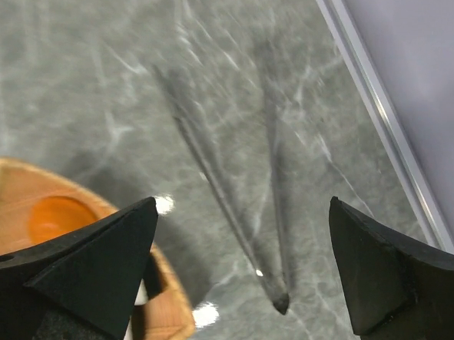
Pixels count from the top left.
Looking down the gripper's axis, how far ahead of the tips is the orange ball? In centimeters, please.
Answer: 5.7 cm
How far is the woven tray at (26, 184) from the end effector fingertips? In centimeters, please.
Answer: 23.0 cm
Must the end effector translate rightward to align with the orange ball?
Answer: no
